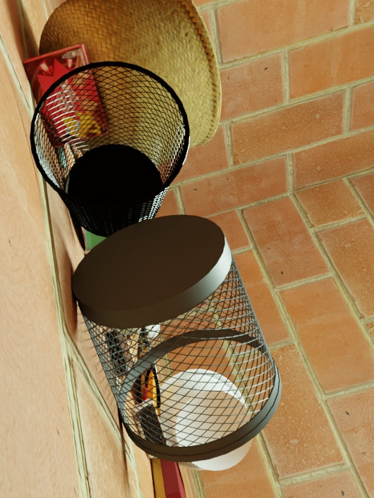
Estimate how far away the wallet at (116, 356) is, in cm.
99.3
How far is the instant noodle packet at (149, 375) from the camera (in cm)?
120.8
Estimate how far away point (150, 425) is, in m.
1.02
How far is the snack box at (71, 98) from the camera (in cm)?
92.8
